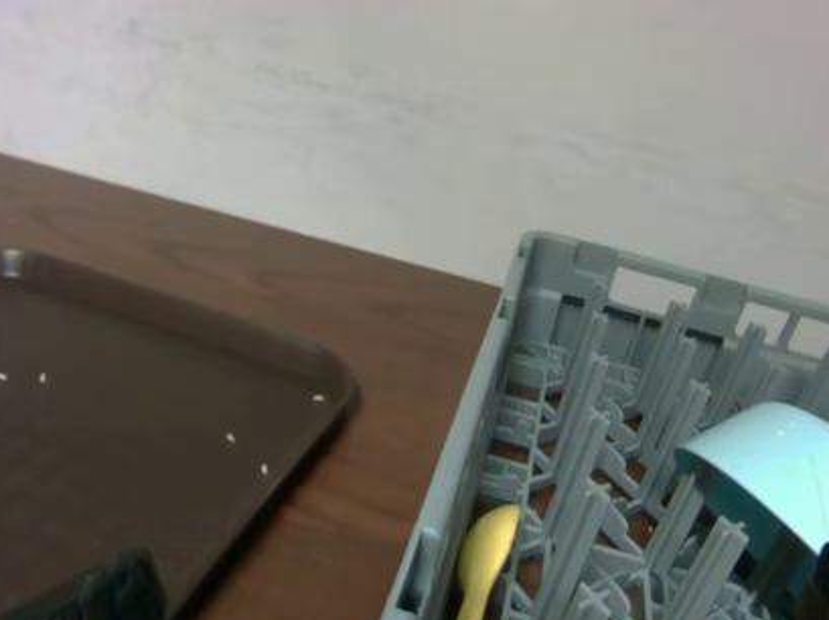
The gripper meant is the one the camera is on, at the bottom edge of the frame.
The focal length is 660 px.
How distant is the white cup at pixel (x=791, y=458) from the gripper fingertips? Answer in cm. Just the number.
20.0
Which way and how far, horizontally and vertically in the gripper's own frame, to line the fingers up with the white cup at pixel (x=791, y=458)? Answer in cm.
right: 12.2 and down: 6.8
